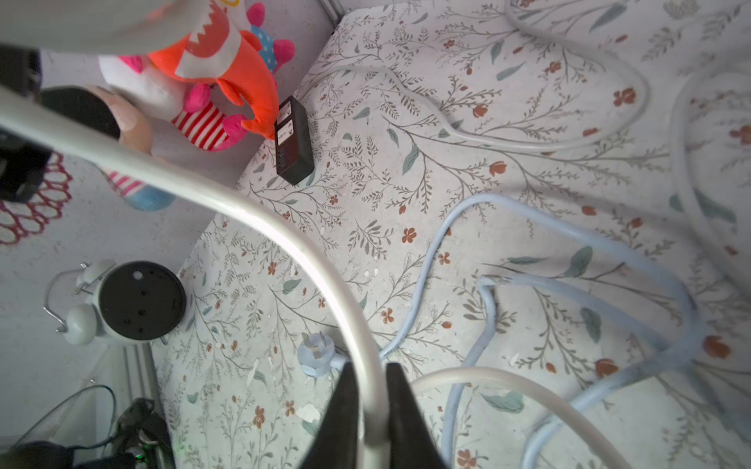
Input: How far away from the viewer does the black adapter at (293, 142) sit (centimetres)? Return JSON.
Output: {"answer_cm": 40.6}
Input: How far away from the viewer does the white alarm clock at (122, 302) sit (centimetres)? Return JSON.
Output: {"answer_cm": 37.2}
Input: Would you mind estimating how wide the black adapter at (293, 142) is (centimetres)? Return JSON.
Output: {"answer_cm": 5.9}
